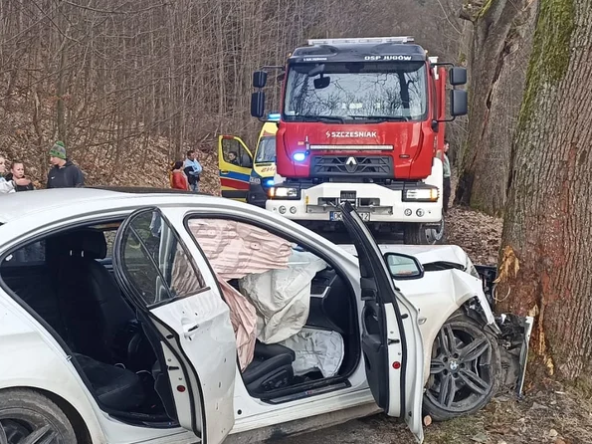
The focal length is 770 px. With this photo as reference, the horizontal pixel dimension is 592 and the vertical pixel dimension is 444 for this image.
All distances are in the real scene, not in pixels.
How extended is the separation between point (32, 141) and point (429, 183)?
25.8ft

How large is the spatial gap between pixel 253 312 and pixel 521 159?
2.69 meters

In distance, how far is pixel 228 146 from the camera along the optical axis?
58.1ft

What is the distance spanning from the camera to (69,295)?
4.54m

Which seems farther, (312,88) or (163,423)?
(312,88)

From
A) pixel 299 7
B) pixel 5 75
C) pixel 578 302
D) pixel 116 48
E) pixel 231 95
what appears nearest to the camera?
pixel 578 302

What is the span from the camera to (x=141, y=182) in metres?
18.7

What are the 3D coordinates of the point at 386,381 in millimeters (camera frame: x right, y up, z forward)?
(495, -888, 4329)

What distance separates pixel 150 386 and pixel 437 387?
6.36 feet

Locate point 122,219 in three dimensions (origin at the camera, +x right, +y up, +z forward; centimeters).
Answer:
(-87, 1, 383)

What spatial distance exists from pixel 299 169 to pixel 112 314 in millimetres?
6420

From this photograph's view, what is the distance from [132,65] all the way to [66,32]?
3.40 meters

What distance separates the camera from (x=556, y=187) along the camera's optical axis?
5.75 m

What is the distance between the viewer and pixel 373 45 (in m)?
11.3

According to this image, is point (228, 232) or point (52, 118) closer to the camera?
point (228, 232)

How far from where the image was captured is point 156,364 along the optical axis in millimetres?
4089

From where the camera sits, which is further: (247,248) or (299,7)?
(299,7)

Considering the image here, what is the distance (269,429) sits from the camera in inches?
160

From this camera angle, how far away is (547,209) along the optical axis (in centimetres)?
575

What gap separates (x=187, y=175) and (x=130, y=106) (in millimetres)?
2407

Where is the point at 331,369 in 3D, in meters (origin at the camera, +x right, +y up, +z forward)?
(0.21, -0.92, 4.79)

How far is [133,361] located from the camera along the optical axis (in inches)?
173

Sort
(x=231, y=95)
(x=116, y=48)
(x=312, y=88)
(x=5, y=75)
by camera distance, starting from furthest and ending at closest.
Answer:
(x=231, y=95)
(x=116, y=48)
(x=5, y=75)
(x=312, y=88)
